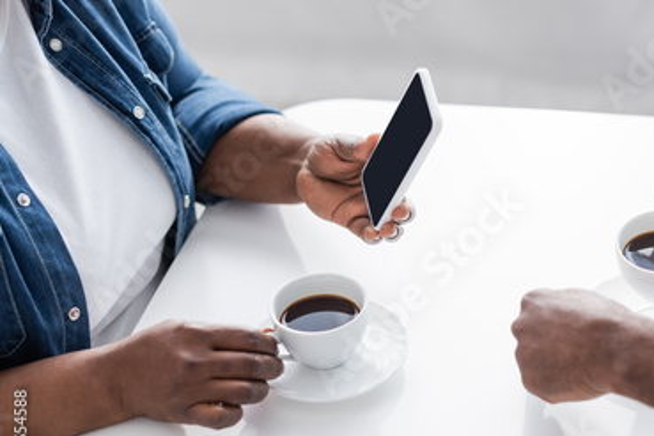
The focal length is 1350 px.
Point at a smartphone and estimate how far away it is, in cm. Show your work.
Pixel: (401, 149)
Endpoints: (373, 225), (429, 75)
Apparent size = √((429 - 373)² + (225 - 75)²) = 160 px
Real size ≈ 14.1 cm
Distance = focal length × real size / apparent size = 1350 × 14.1 / 160 = 119.0 cm
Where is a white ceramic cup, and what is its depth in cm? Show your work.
Pixel: (319, 341)
Endpoints: (314, 273), (327, 369)
Apparent size = √((327 - 314)² + (369 - 273)²) = 97 px
Real size ≈ 8.2 cm
Distance = focal length × real size / apparent size = 1350 × 8.2 / 97 = 114.1 cm
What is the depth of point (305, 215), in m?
1.36
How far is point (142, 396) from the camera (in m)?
1.14
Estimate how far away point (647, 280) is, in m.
1.13
